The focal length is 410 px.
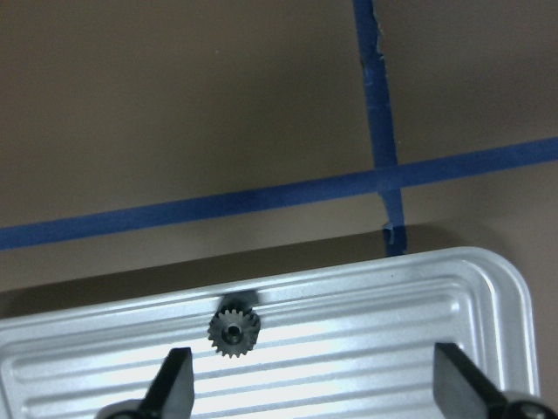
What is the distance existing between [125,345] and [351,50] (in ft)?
0.54

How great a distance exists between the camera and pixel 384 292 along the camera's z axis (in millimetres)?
180

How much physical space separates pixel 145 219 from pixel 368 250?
10.1 centimetres

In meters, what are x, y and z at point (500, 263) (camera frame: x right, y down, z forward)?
(0.090, 0.022, 0.165)

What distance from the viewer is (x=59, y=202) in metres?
0.18

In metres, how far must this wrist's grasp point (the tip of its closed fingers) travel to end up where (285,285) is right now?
0.03

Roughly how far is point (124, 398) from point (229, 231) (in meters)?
0.09

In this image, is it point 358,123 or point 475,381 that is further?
point 358,123

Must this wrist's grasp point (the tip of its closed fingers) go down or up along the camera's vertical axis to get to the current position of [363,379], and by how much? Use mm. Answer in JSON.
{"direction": "down", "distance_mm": 20}

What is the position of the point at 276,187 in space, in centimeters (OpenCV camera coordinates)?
(-0.2, -1.0, 17.8)

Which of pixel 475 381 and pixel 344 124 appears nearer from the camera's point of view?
pixel 475 381

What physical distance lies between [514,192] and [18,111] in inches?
8.64

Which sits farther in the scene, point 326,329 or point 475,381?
point 326,329

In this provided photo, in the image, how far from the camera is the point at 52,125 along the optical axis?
17.7cm

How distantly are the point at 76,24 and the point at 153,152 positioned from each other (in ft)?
0.20

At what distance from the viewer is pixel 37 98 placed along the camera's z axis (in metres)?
0.18

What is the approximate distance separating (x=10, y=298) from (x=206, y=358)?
9.5 cm

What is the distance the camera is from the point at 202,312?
182 mm

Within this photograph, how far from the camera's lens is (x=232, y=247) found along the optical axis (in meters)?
0.18

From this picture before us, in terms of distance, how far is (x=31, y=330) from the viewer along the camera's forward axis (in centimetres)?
18.4

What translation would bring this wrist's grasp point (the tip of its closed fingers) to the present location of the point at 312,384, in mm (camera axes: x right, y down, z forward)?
(3, 23, 27)

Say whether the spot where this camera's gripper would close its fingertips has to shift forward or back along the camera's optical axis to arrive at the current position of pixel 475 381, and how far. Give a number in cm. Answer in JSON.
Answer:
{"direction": "back", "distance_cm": 4.2}

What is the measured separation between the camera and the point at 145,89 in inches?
6.87

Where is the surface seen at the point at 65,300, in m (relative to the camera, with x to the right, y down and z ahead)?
(-0.099, 0.042, 0.187)

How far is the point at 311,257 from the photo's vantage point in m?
0.18
